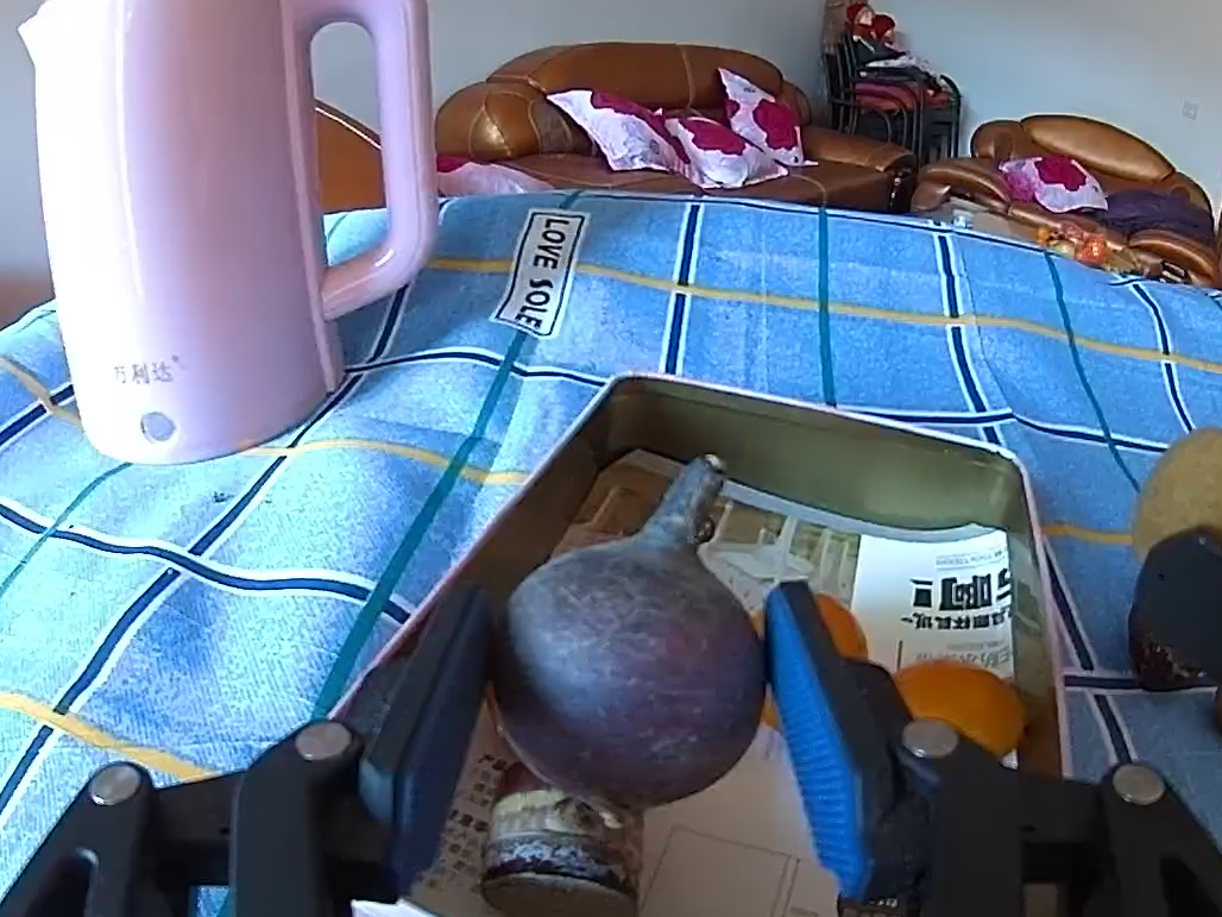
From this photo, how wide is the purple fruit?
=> 1.6 inches
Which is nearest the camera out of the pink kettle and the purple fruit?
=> The purple fruit
